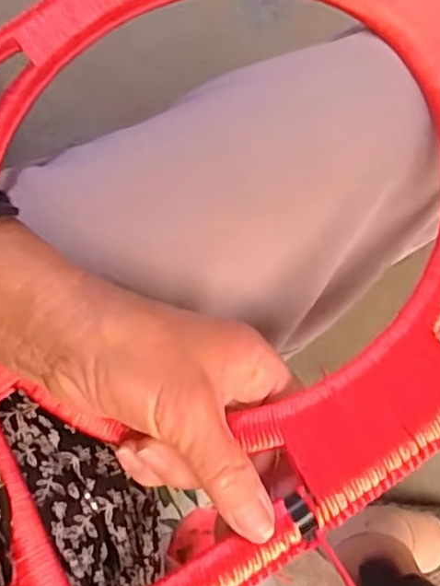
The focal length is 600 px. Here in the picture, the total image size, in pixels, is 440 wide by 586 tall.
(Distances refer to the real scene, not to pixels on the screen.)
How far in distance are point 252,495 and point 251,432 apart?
0.115 ft

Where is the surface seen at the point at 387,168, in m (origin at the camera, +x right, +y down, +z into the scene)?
(0.084, -0.063, 0.294)

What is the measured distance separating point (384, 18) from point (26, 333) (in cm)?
23.5

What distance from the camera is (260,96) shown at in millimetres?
311

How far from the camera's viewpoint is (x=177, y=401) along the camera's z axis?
236mm

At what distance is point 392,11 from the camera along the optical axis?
29.9cm

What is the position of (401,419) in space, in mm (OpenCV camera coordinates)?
(77, 53, 256)

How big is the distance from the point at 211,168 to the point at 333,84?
0.247 ft

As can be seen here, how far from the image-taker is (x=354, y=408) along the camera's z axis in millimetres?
263

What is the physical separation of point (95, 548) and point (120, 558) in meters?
0.014

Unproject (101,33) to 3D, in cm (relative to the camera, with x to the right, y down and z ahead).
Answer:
(-7.2, -15.8, 35.5)

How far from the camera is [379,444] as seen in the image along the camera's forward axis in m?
0.256

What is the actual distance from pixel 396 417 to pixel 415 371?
2.2 cm

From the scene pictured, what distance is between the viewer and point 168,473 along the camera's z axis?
0.256 metres

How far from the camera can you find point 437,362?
0.850 ft

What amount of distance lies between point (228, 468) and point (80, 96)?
9.91 inches

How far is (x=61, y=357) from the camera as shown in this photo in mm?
247

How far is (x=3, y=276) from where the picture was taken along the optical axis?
0.819 feet
